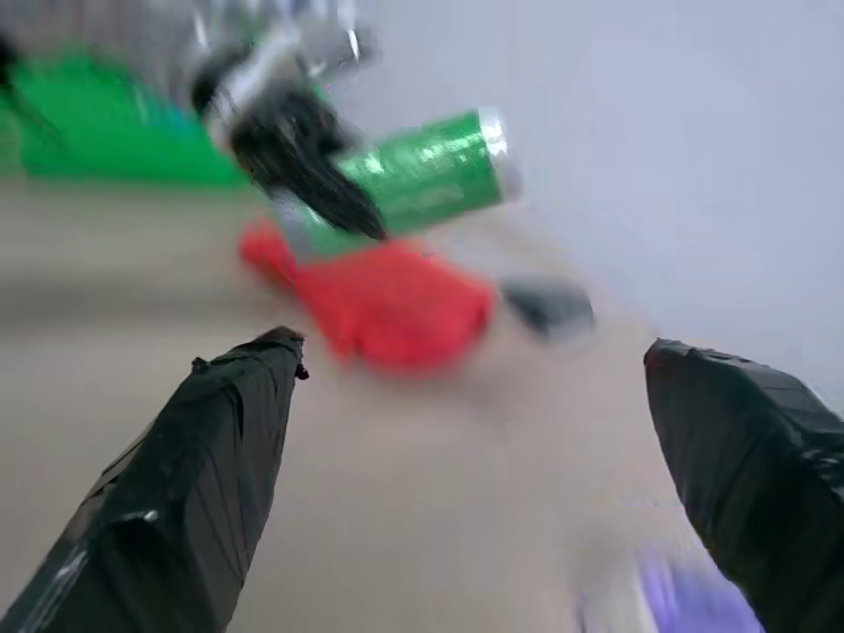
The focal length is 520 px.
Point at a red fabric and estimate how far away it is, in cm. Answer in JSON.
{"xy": [431, 326], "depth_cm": 40.3}
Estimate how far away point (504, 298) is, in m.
0.57
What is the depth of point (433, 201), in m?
0.30
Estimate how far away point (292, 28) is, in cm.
28.3
